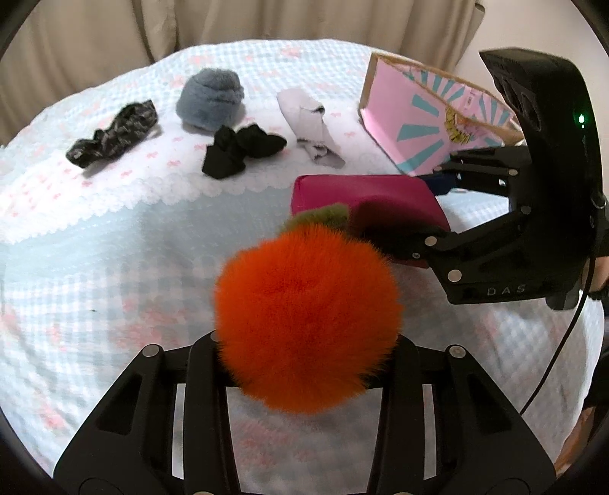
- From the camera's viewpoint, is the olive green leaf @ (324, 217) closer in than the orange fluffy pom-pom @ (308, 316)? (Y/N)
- N
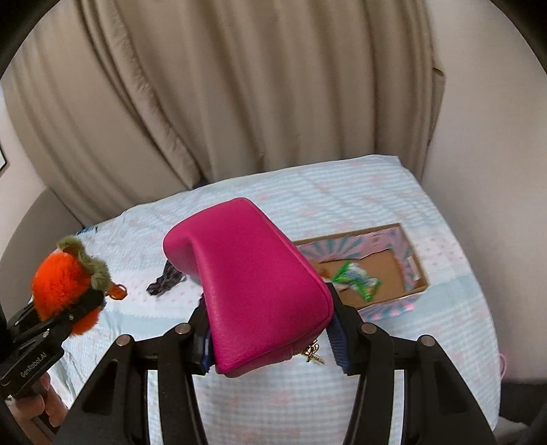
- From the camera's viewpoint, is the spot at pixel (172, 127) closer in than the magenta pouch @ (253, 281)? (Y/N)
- N
